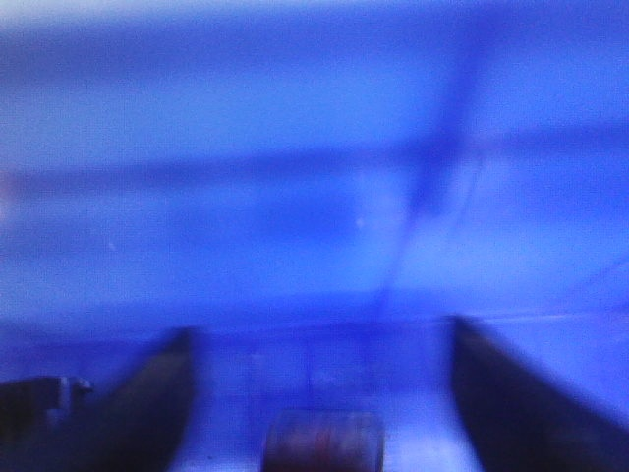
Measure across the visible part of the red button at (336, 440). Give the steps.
Actual size ~ 3.9 cm
Opposite edges: (265, 440), (383, 440)
Apparent size = 383 - 265 = 118 px
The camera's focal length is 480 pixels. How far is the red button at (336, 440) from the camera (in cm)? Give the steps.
Depth = focal length * actual size / apparent size = 480 * 3.9 / 118 = 15.9 cm
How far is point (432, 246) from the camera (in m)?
0.10
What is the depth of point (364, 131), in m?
0.06
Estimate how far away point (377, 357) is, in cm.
17.1
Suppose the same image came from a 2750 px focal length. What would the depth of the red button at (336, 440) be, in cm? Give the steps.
Depth = focal length * actual size / apparent size = 2750 * 3.9 / 118 = 90.9 cm
